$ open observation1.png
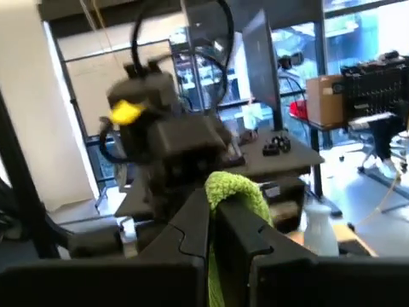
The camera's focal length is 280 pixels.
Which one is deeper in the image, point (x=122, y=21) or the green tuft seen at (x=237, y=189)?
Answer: point (x=122, y=21)
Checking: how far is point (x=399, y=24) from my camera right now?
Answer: ~353 centimeters
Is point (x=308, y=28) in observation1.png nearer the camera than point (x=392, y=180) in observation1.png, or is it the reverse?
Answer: point (x=392, y=180) in observation1.png
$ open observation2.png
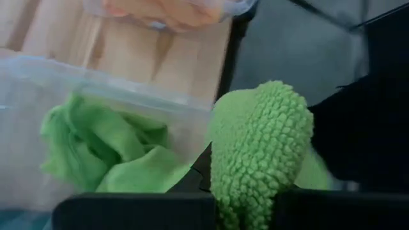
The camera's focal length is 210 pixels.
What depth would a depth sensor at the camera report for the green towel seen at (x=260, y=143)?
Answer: ~7 centimeters
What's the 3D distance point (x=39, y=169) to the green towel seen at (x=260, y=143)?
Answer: ~37 centimeters
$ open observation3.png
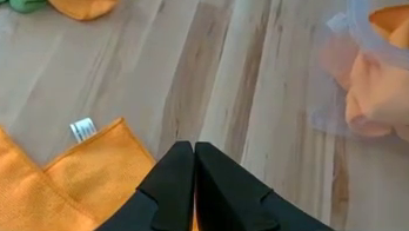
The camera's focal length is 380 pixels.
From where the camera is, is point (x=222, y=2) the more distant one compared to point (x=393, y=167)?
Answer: yes
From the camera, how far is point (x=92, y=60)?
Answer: ~41 centimeters
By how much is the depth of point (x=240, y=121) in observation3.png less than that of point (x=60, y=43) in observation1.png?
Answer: 279 centimeters
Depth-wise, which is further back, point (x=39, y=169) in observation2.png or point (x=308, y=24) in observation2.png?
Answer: point (x=308, y=24) in observation2.png
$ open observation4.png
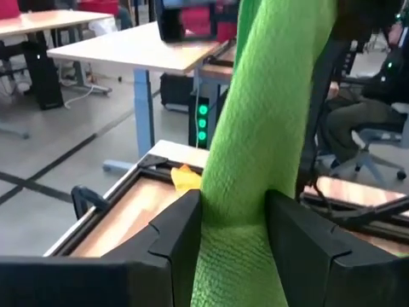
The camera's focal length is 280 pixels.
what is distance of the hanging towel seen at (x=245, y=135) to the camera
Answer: ~9 centimeters
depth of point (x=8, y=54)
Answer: ~299 centimeters
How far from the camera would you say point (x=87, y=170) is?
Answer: ~222 centimeters
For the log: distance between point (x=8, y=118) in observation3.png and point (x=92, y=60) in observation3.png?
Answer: ~11 centimeters
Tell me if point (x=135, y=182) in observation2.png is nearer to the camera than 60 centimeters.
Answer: yes
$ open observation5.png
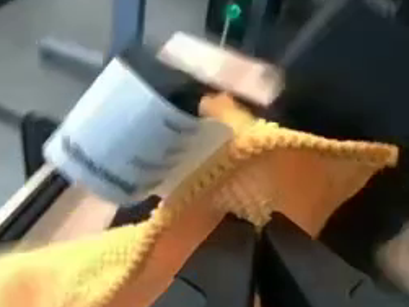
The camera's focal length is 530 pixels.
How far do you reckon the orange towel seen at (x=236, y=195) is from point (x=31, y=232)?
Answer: ~51 centimeters
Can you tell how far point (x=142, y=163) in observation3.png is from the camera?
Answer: ~36 centimeters
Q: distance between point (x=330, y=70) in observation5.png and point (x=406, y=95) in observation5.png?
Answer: ~2 centimeters
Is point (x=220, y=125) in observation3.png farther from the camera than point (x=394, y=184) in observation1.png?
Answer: no
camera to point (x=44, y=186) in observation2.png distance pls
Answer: ~31 centimeters
